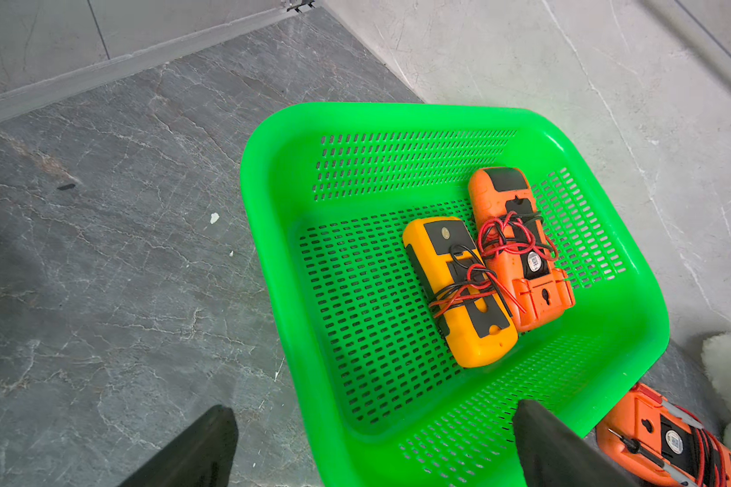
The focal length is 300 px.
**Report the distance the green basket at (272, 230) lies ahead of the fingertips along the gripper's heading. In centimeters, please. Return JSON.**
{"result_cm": 9}

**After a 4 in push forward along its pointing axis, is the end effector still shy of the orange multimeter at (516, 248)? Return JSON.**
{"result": true}

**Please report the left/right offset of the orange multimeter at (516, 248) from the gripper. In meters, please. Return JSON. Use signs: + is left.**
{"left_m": -0.15}

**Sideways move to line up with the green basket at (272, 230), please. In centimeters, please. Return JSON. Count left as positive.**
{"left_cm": 6}

